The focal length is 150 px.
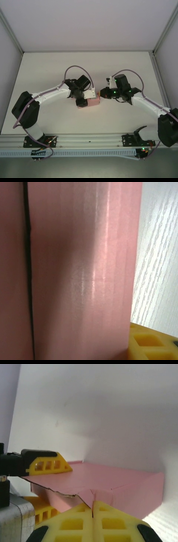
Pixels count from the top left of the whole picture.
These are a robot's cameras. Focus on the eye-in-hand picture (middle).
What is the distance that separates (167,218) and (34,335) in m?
0.158

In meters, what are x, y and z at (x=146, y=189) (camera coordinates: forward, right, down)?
(0.146, 0.057, -0.080)

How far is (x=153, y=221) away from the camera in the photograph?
0.496ft

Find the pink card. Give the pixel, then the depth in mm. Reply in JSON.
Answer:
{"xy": [81, 274], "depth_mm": 55}

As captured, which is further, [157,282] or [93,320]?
[157,282]

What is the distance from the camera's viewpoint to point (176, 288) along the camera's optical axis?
0.162 m

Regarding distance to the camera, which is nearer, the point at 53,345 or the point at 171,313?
the point at 53,345

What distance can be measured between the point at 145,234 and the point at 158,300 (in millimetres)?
73

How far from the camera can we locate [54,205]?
53 mm

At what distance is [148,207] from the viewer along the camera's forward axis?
149mm

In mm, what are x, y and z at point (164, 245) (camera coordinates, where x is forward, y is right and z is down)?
(155, 78, -26)

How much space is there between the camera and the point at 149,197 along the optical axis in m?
0.147

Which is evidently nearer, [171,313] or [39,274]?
[39,274]

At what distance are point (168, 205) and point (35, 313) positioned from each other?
0.158 metres

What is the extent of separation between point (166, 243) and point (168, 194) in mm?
47

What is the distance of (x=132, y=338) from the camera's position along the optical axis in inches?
2.66

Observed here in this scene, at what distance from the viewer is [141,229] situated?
0.500 ft

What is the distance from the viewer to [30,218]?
0.056m
